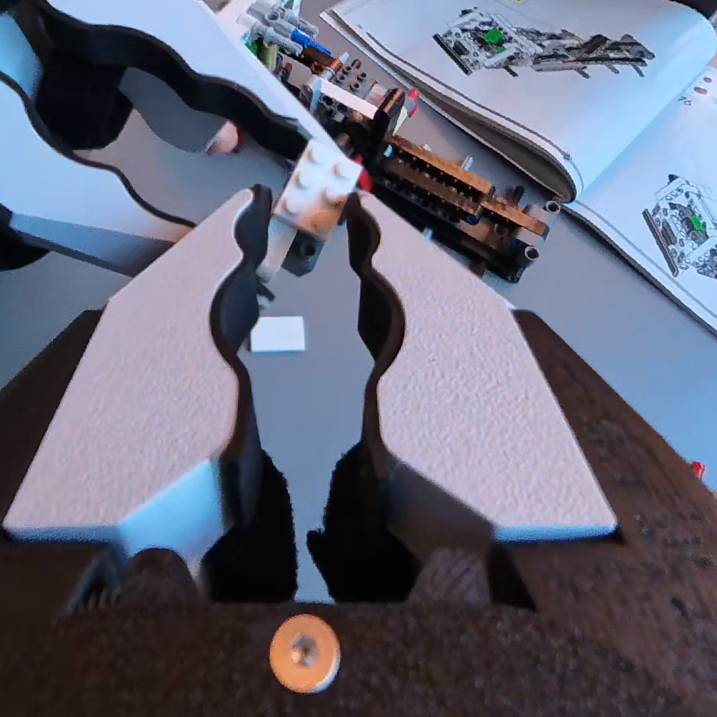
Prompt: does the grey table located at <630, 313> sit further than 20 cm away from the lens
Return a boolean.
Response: True

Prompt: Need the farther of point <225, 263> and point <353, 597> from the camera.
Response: Point <353, 597>

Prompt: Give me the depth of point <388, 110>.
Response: 22.5 cm

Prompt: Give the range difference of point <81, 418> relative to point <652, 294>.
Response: -23.6 cm

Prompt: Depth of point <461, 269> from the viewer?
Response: 10.4 cm

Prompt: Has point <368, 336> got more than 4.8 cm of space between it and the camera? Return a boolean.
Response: True

